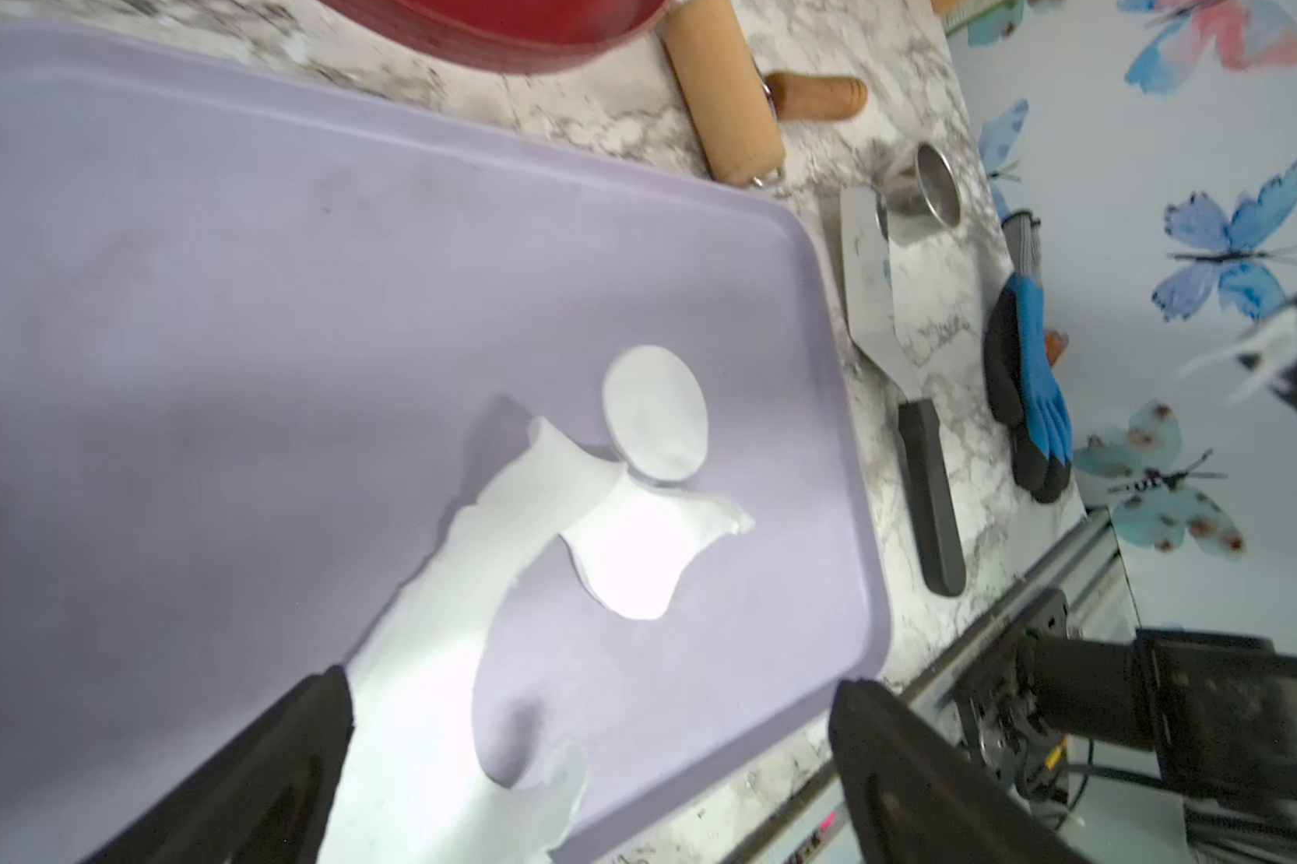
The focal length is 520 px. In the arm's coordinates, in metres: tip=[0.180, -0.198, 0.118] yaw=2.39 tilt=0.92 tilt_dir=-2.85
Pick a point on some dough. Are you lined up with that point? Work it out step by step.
Dough: at (416, 698)
Where the gripper would land if lowered straight down: (421, 641)
Offset right in the image ≈ -0.001 m
Offset up in the image ≈ -0.017 m
Image right, in the arm's axes = (cos(yaw), sin(yaw)) = (cos(2.39), sin(2.39)) = (-0.731, 0.683)
Image up, in the arm's axes = (-sin(yaw), cos(yaw)) = (-0.683, -0.731)
Move = offset right * image right + offset up * image up = -0.001 * (-0.731, 0.683) + (-0.017) * (-0.683, -0.731) = (0.012, 0.012) m
Goal = tip + move = (0.180, -0.198) + (0.012, 0.012) = (0.192, -0.186) m
Length of the move = sqrt(0.012^2 + 0.012^2) = 0.017 m
Lined up (within 0.02 m)? 0.017 < 0.02, so yes
